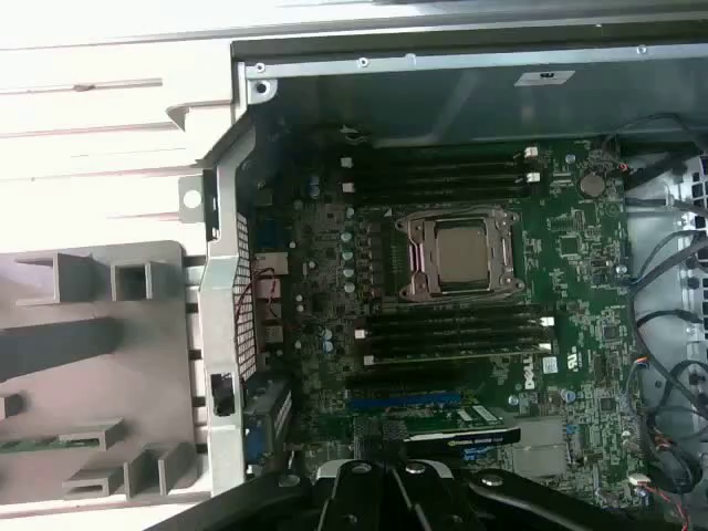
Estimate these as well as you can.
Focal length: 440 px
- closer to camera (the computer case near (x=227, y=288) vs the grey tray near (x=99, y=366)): computer case
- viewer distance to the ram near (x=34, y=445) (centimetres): 34.8
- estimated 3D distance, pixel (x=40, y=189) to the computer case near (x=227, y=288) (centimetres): 27.7
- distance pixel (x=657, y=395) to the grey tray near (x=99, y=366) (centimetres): 46.7
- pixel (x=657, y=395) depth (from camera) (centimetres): 36.4
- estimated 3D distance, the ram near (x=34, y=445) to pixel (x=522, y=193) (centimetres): 44.5
